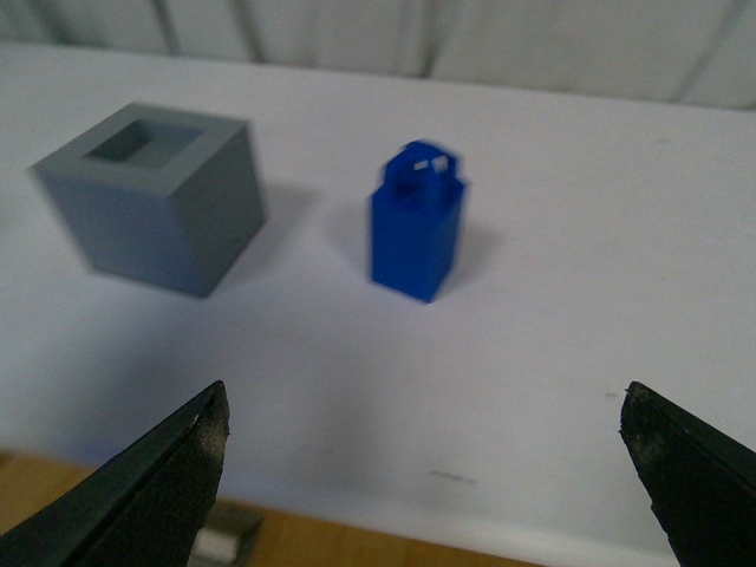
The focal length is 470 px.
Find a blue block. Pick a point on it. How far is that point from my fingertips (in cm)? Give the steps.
Where the fingertips would meet: pixel (415, 394), depth ≈ 10.0 cm
Blue block: pixel (416, 207), depth ≈ 26.3 cm
Ahead = object depth − fingertip depth = 26.3 − 10.0 = 16.3 cm
Right of the fingertips ≈ 1.3 cm
Down from the fingertips ≈ -6.8 cm
Total distance = √(ahead² + right² + down²) = √(16.3² + 1.3² + (-6.8)²) = 17.7 cm
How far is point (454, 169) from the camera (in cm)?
26.3
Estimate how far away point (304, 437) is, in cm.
23.8
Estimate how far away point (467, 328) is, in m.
0.290
